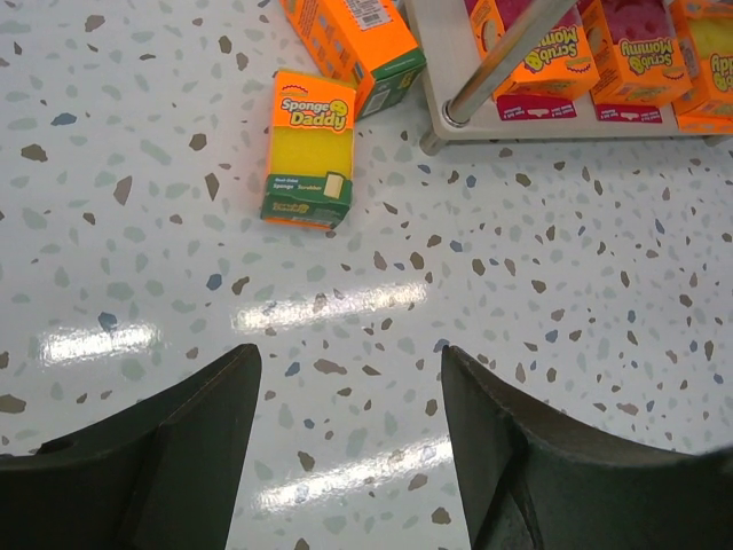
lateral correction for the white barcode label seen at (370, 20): 8 millimetres right
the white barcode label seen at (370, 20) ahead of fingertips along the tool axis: 376 millimetres
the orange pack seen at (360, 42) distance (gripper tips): 352 millimetres
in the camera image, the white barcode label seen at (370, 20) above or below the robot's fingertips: above
